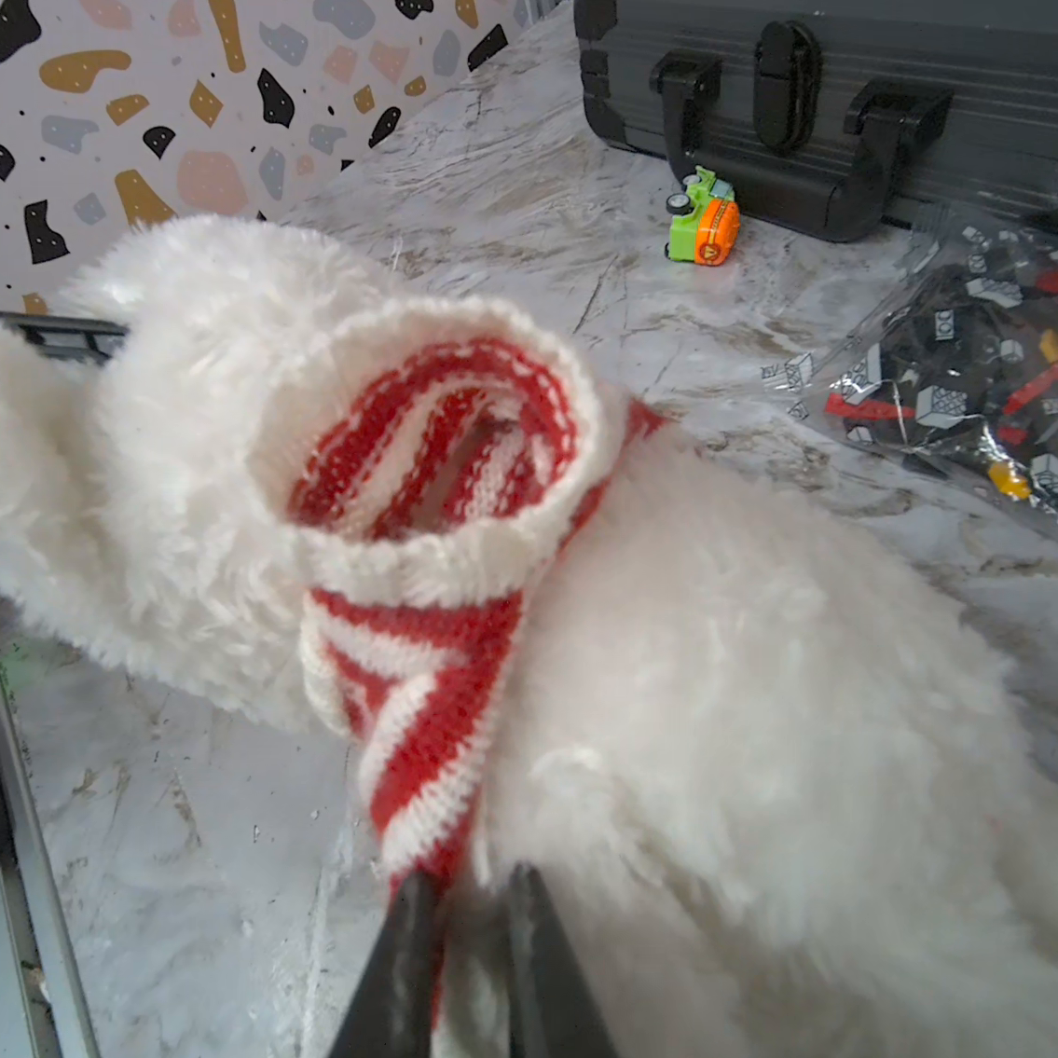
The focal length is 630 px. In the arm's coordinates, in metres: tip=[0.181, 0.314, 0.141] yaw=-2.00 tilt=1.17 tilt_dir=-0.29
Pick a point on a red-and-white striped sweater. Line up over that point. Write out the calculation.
Red-and-white striped sweater: pixel (434, 652)
Spot straight below the gripper: (464, 902)
Error right in the image ≈ 0.004 m
Error up in the image ≈ 0.024 m
Image right, in the arm's axes = (cos(yaw), sin(yaw)) = (cos(-2.00), sin(-2.00)) = (-0.416, -0.909)
Image up, in the arm's axes = (-sin(yaw), cos(yaw)) = (0.909, -0.416)
Move = error right × image right + error up × image up = 0.004 × (-0.416, -0.909) + 0.024 × (0.909, -0.416) = (0.020, -0.014) m
Target = tip + move = (0.181, 0.314) + (0.020, -0.014) = (0.201, 0.300) m
Length of the move = √(0.020² + (-0.014)²) = 0.024 m
Lined up to begin with (within 0.02 m)? 0.024 ≥ 0.02, so no
